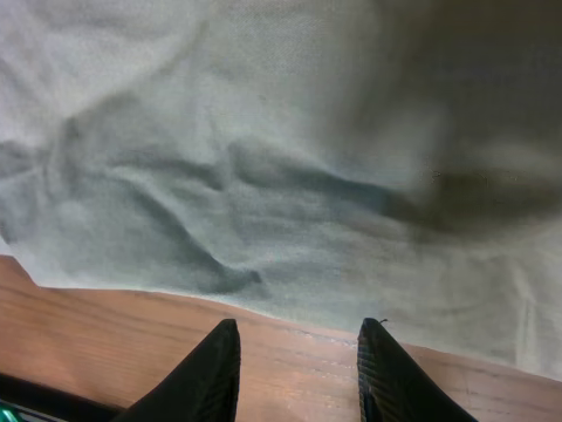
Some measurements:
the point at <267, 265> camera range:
0.19 m.
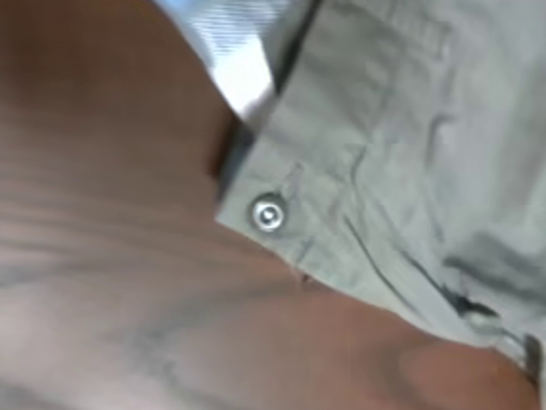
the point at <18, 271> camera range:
0.23 m.
